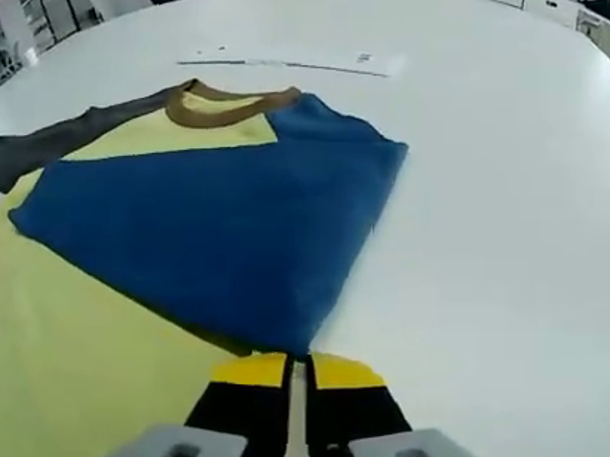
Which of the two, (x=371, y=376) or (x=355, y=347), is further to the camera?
(x=355, y=347)

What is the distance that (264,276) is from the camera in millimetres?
145

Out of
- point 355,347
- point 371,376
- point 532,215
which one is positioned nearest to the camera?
point 371,376

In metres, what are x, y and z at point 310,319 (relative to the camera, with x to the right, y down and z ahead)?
(0.003, 0.039, 0.130)

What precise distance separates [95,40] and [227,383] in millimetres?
1086

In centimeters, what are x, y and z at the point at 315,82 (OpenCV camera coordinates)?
(1.1, -13.8, 27.3)

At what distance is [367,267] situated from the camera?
150 mm

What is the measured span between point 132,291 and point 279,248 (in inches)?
3.29

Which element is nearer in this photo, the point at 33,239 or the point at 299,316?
the point at 299,316

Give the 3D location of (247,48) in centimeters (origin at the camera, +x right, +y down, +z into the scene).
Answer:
(-7.5, -23.6, 35.6)

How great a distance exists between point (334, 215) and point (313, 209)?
12 mm

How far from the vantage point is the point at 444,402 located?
106 millimetres

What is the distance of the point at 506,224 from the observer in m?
0.155

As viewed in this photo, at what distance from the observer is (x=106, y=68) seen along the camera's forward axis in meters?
0.426

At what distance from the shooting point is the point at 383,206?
6.75 inches

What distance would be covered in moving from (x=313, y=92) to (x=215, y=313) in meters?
0.209

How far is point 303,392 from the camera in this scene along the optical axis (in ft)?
0.376

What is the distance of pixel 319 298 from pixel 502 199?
130 millimetres

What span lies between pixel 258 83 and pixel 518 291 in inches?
11.03

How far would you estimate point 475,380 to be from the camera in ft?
0.360

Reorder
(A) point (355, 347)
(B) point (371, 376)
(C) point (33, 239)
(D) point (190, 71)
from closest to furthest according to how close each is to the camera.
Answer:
1. (B) point (371, 376)
2. (A) point (355, 347)
3. (C) point (33, 239)
4. (D) point (190, 71)

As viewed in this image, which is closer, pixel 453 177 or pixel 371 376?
pixel 371 376

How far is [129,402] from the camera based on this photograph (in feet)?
0.368
